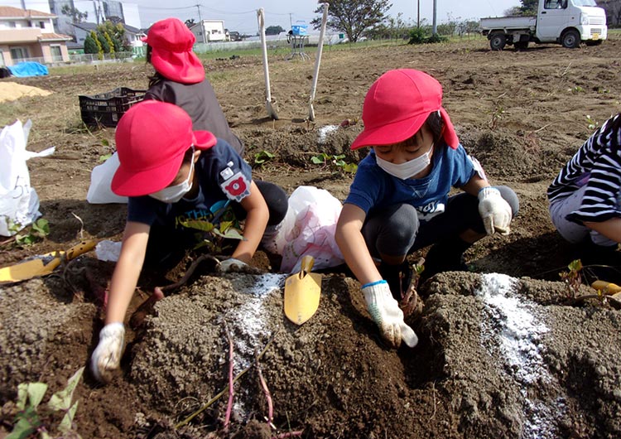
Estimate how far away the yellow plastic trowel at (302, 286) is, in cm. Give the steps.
Edges: (305, 255), (301, 324)
Actual size ≈ 22.1 cm
Size in the image = sqrt((305 - 301)^2 + (324 - 255)^2) = 69 px
Focal length ≈ 450 px
Depth = focal length * actual size / size in the image = 450 * 22.1 / 69 = 144.1 cm
